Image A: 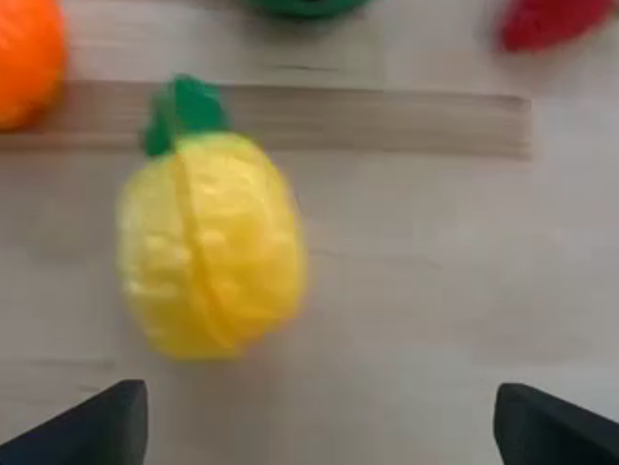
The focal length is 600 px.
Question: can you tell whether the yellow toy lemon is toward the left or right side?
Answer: left

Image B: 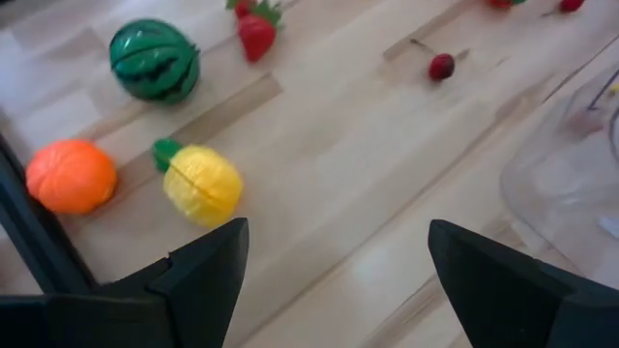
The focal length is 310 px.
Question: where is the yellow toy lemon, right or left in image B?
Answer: left

